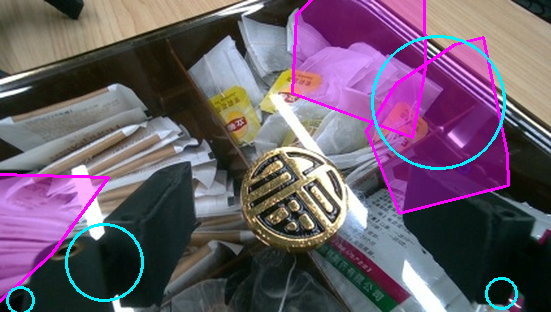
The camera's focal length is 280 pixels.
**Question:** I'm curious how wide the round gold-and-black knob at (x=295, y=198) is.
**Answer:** about 3.2cm

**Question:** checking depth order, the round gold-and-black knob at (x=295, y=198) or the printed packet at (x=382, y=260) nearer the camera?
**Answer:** the round gold-and-black knob

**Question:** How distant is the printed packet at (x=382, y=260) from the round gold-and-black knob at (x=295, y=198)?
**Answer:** about 6.2cm

